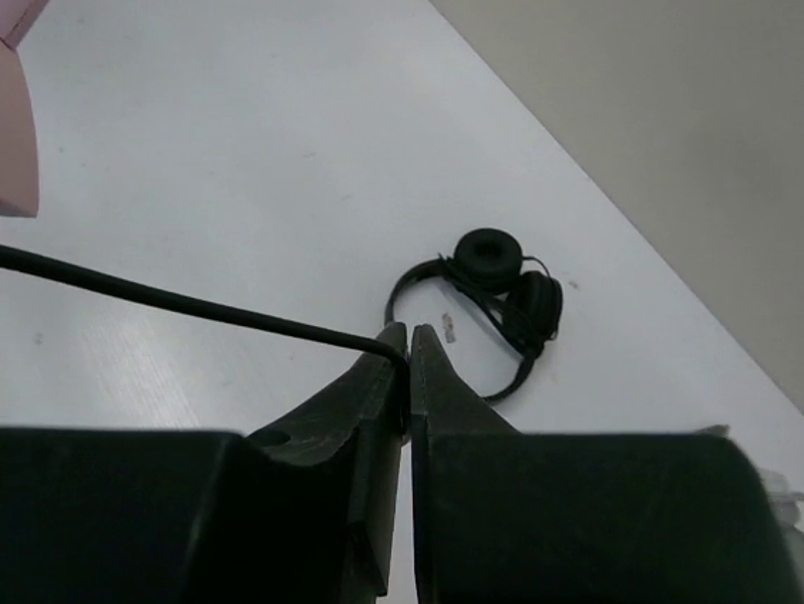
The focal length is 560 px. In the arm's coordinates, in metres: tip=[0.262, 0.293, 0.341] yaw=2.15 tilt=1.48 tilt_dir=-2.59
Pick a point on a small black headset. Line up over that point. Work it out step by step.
Small black headset: at (497, 301)
Where the gripper would land: (291, 533)
Error right in the picture ≈ 0.160 m
Error up in the picture ≈ 0.205 m
Picture right, in the arm's axes = (cos(yaw), sin(yaw)) = (cos(2.15), sin(2.15)) = (-0.547, 0.837)
Picture up, in the arm's axes = (-sin(yaw), cos(yaw)) = (-0.837, -0.547)
Move = error right × picture right + error up × picture up = 0.160 × (-0.547, 0.837) + 0.205 × (-0.837, -0.547) = (-0.259, 0.022) m
New position = tip + move = (0.262, 0.293) + (-0.259, 0.022) = (0.003, 0.315) m
Distance to move = √((-0.259)² + 0.022²) = 0.260 m
Lined up before moving (within 0.02 m)? 0.260 ≥ 0.02, so no
